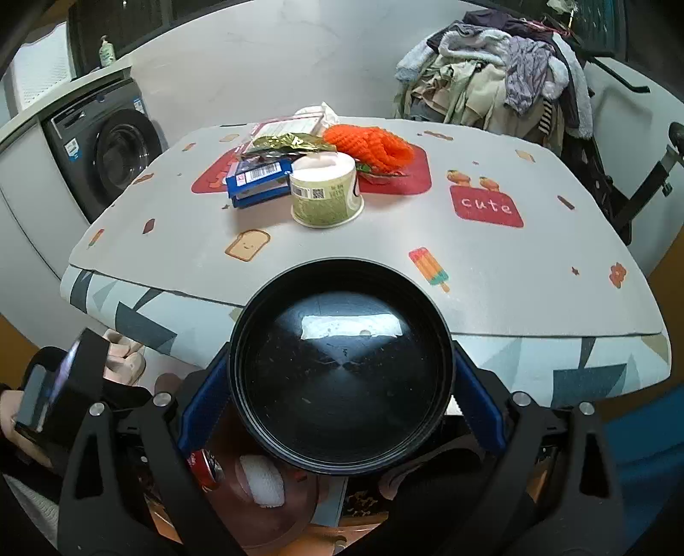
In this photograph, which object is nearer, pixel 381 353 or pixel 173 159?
pixel 381 353

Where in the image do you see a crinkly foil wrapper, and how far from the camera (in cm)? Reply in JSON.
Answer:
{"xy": [290, 142], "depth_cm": 26.6}

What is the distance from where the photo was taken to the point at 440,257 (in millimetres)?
239

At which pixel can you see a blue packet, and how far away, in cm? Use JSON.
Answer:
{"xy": [258, 180], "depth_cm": 26.2}

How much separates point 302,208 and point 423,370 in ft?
0.70

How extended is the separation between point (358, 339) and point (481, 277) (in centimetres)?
16.1

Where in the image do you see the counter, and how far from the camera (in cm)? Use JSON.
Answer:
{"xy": [491, 265], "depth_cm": 22.8}

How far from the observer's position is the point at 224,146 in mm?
483

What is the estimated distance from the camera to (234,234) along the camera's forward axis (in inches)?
11.12

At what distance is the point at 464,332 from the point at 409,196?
7.25 inches

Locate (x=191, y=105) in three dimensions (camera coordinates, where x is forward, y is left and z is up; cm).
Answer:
(94.8, 75.3, 83.8)

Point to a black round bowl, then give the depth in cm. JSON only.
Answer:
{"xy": [339, 377], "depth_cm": 10.9}

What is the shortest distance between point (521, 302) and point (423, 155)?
0.29 meters

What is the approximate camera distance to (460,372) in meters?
0.09

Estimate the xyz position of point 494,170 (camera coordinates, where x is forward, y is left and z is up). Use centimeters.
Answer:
(35.2, -24.7, 16.8)

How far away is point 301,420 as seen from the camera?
98mm

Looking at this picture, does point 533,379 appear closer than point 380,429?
No

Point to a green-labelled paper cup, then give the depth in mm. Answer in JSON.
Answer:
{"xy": [324, 197], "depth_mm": 253}

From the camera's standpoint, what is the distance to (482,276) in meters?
0.22

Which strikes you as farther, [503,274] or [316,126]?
[316,126]

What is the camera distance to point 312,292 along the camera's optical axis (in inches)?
4.99

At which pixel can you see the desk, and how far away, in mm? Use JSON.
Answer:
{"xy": [534, 248], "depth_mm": 238}

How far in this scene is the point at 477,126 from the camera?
62.6 centimetres
